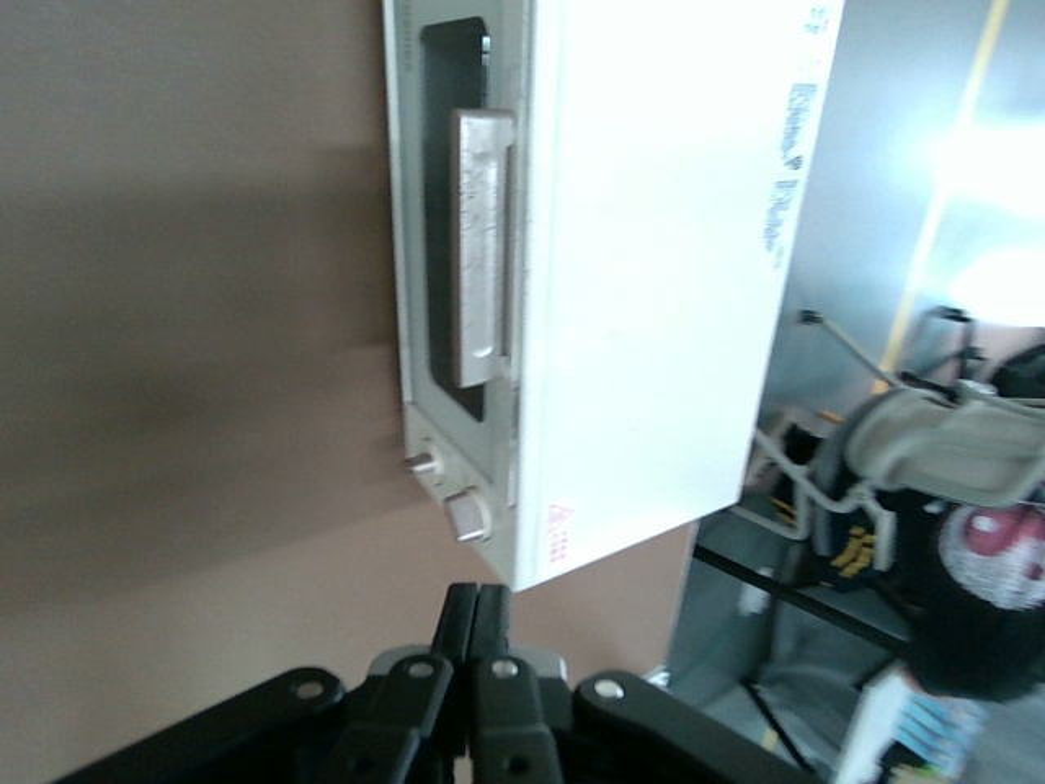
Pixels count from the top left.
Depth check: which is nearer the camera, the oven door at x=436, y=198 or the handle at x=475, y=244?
The handle.
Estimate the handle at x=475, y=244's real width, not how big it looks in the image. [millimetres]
27 mm.
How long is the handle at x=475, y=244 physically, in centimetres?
13.5 cm.
